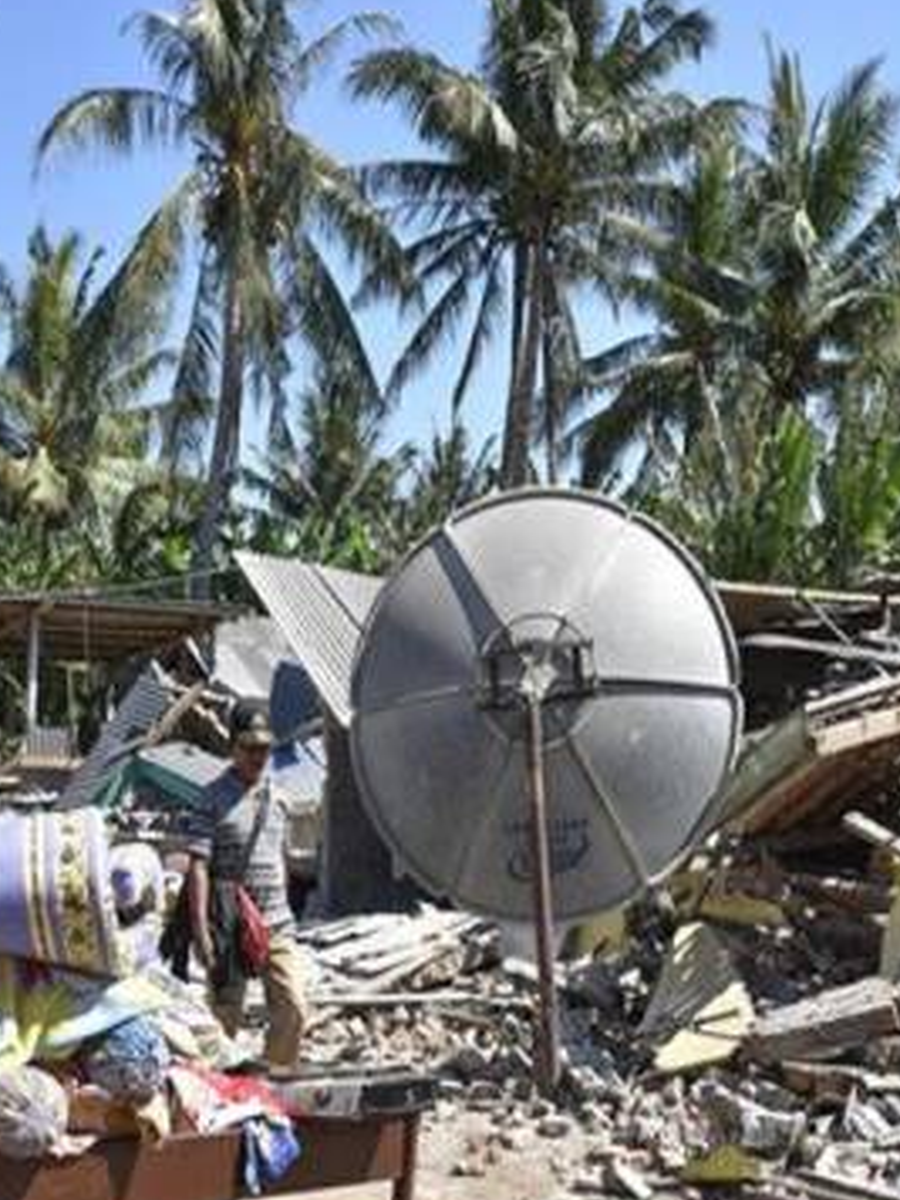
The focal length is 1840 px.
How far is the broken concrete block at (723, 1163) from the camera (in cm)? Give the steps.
Edges: (682, 1169), (765, 1168)
Real span: about 33.0 cm
Apparent span = sqrt((765 - 682)^2 + (1169 - 1168)^2) = 83 px
Distance from the camera = focal length * real span / apparent span = 1840 * 33.0 / 83 = 731.6 cm
